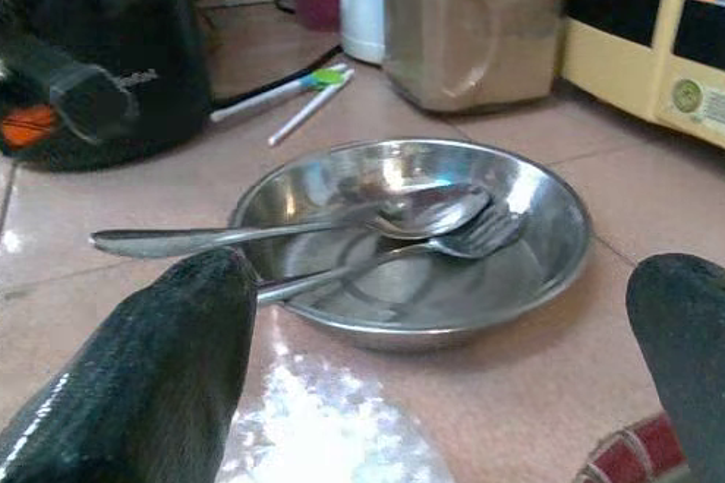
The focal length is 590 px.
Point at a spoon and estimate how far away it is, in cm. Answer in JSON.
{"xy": [422, 212], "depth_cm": 30.7}
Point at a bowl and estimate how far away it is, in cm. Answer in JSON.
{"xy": [429, 300], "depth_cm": 26.9}
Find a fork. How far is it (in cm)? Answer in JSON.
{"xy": [494, 227], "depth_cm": 30.1}
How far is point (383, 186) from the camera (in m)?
0.321
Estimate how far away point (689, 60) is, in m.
0.343
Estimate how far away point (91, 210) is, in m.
0.346
